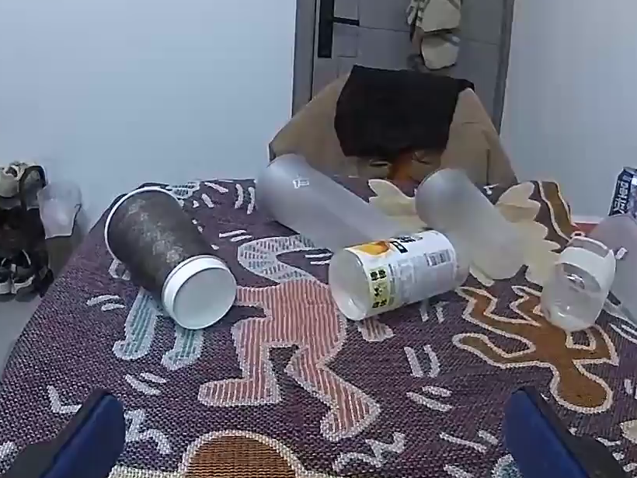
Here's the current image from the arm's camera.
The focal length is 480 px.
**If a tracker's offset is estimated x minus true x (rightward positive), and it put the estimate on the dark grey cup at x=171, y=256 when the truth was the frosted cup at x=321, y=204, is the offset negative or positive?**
negative

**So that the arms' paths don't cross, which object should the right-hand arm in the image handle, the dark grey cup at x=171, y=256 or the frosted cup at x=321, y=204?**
the frosted cup

